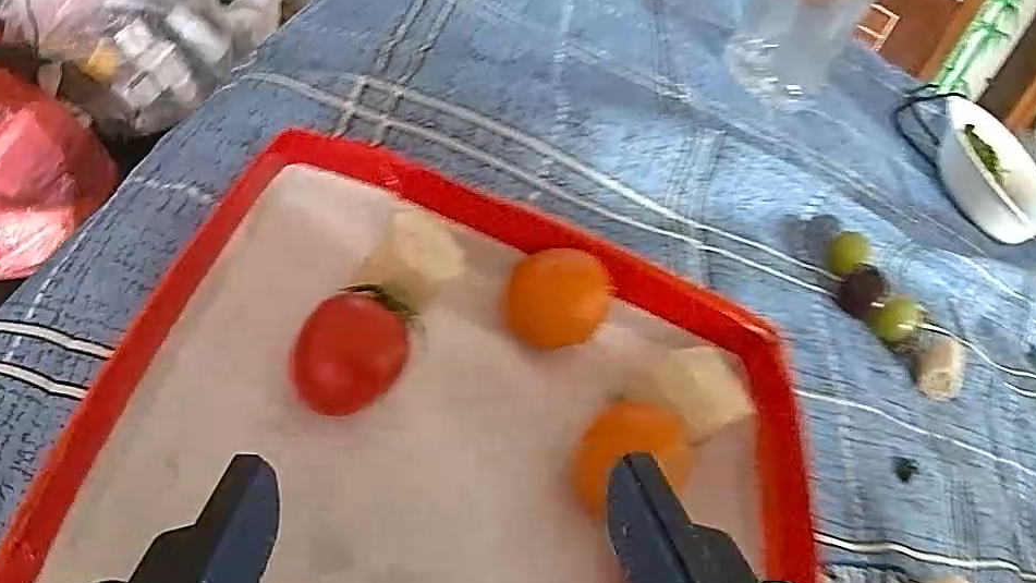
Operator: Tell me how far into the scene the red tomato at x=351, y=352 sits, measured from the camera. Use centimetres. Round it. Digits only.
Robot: 17
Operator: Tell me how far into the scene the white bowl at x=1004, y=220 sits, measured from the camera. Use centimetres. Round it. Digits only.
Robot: 40
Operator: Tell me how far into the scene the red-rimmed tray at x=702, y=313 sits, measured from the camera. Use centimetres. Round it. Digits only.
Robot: 24
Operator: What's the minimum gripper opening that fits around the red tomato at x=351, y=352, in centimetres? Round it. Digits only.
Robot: 3
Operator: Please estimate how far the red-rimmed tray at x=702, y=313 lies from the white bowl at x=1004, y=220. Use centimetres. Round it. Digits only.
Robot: 40
